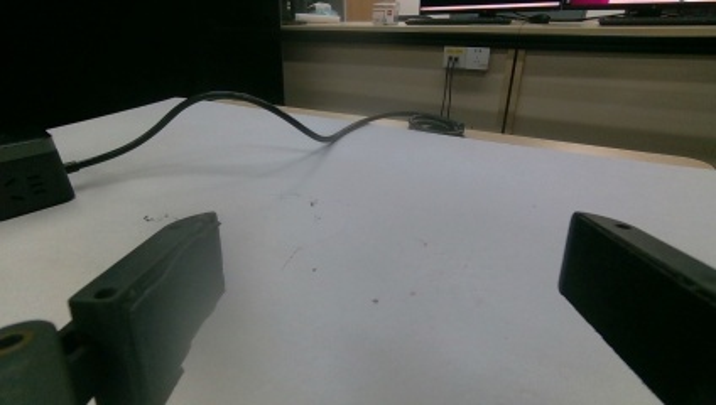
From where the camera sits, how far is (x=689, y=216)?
0.274 m

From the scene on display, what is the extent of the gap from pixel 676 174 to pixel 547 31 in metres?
1.153

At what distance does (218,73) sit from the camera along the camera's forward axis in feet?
4.745

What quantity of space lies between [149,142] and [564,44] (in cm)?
138.5

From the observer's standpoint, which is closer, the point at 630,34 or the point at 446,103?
the point at 630,34

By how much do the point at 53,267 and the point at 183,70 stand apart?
1270 mm

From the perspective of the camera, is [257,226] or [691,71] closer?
[257,226]

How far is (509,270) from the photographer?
22.2 centimetres

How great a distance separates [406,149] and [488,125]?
1.230m

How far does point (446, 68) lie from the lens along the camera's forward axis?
1.483 metres

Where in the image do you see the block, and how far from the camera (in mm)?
(29,178), 284 mm

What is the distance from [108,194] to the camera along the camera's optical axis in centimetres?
32.3

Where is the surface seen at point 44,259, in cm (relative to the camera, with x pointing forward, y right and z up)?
(24.1, -20.7, -3.8)

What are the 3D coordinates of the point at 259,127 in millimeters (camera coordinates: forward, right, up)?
(500, -134, 102)

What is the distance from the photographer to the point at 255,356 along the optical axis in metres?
0.170

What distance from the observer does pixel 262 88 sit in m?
1.673

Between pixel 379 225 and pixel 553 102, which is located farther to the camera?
pixel 553 102

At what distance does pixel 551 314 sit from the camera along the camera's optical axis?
0.189 m
